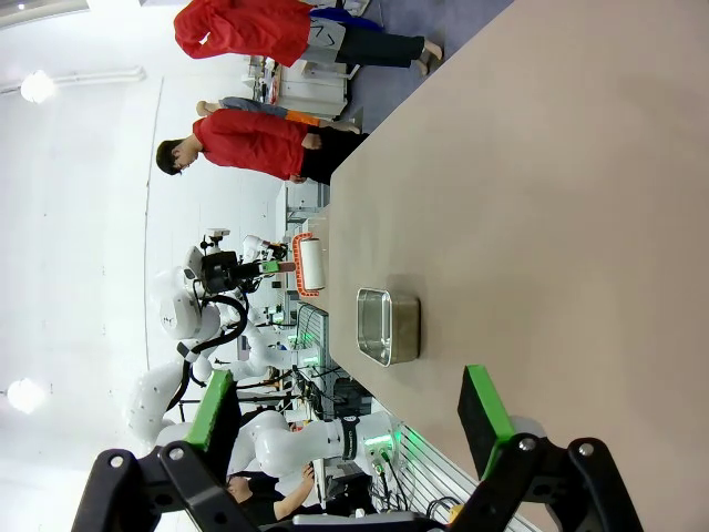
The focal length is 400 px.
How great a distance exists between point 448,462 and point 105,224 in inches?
174.98

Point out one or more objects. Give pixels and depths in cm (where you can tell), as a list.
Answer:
- table (554,222): 35.9 cm
- pan (388,324)

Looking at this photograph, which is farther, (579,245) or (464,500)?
(464,500)

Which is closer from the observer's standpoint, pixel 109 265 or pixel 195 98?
pixel 109 265

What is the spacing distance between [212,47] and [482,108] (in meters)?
2.123

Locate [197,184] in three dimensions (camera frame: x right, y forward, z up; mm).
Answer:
(-1821, 4352, 1001)

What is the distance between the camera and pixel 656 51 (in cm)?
21.8

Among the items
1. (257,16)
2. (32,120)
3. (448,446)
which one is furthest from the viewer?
(32,120)

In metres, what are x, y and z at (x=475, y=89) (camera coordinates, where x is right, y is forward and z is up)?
(0.160, 0.481, 0.241)

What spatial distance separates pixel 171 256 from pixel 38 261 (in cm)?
167.6

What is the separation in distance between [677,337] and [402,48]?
250.9 centimetres

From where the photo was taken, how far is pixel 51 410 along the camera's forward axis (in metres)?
3.569

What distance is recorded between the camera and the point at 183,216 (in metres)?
4.294

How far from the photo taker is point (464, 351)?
515 mm

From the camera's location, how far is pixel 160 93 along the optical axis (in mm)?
4162

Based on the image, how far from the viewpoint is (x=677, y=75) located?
20.4cm

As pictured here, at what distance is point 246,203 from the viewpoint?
459.9 cm

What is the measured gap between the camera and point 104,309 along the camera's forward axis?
390.4 cm
